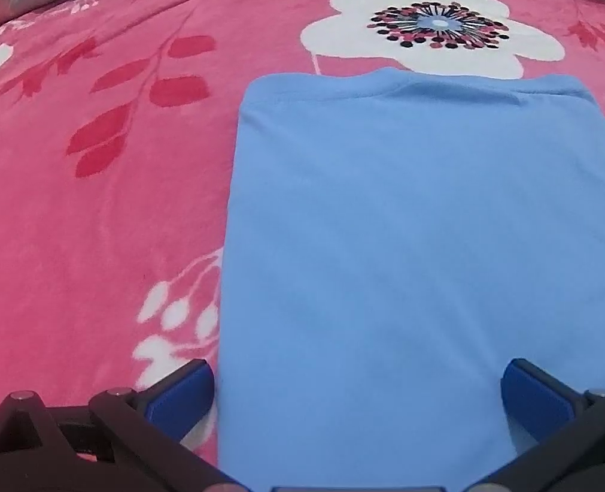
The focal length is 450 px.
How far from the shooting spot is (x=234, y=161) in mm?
226

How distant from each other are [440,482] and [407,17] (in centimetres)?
40.2

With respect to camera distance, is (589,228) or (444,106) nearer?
(589,228)

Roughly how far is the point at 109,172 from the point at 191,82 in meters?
0.110

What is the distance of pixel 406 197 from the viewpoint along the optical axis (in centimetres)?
19.2

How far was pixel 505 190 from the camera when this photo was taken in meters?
0.192

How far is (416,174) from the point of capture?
203 millimetres

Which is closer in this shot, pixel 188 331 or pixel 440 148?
pixel 188 331

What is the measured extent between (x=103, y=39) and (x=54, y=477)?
1.535ft

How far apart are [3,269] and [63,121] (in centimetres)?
14.7

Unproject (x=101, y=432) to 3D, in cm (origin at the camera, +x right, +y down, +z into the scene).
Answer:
(-4.6, 4.0, 8.6)

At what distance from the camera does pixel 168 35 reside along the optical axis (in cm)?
39.2

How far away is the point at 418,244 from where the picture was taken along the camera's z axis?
0.572ft

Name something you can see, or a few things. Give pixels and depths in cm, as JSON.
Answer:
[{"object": "white flower", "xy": [432, 30], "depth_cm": 35.9}, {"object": "light blue shirt", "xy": [414, 234], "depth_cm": 17.8}, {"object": "pink bedspread", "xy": [55, 186], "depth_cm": 24.5}]

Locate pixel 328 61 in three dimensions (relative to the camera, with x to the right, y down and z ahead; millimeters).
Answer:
(18, -144, 329)

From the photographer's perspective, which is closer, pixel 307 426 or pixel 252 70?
pixel 307 426

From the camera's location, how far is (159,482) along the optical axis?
0.221 feet

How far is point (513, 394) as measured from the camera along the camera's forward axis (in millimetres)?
122
